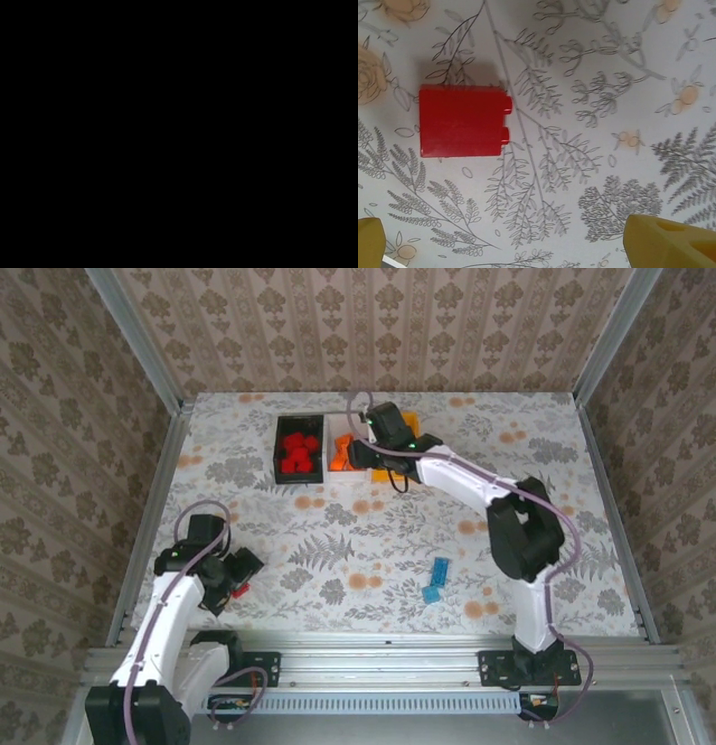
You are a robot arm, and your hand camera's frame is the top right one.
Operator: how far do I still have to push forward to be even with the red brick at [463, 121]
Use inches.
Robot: Estimated 1.8 inches.
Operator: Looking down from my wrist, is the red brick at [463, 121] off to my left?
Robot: Yep.
